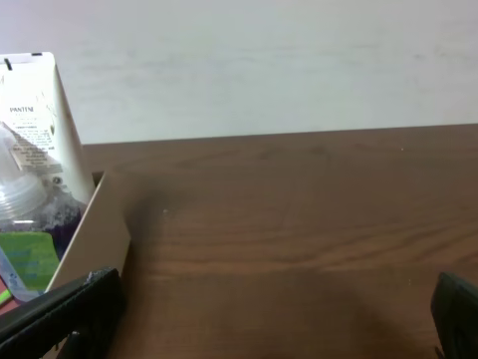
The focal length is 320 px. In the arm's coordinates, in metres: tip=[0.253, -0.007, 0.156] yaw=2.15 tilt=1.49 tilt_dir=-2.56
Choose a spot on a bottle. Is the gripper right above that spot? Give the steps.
Bottle: pixel (24, 222)
Where the gripper would land: below the picture
Gap right in the picture ≈ -0.194 m
Gap up in the picture ≈ 0.128 m
Picture right, in the arm's axes = (cos(yaw), sin(yaw)) = (cos(2.15), sin(2.15)) = (-0.547, 0.837)
Picture up, in the arm's axes = (-sin(yaw), cos(yaw)) = (-0.837, -0.547)
Move = gap right × picture right + gap up × picture up = -0.194 × (-0.547, 0.837) + 0.128 × (-0.837, -0.547) = (-0.001, -0.232) m
Target = tip + move = (0.253, -0.007) + (-0.001, -0.232) = (0.252, -0.239) m
Distance to move = √((-0.001)² + (-0.232)²) = 0.232 m
Lined up (within 0.02 m)? 0.232 ≥ 0.02, so no
